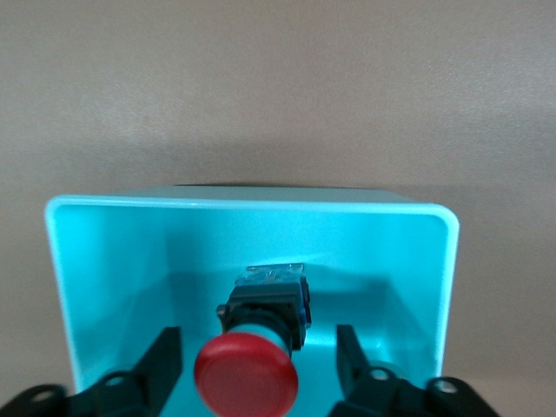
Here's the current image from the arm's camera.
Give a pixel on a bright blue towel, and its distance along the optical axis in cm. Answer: The camera can't see the bright blue towel from here.
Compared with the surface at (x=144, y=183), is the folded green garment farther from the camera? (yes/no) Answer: There isn't a folded green garment in this view.
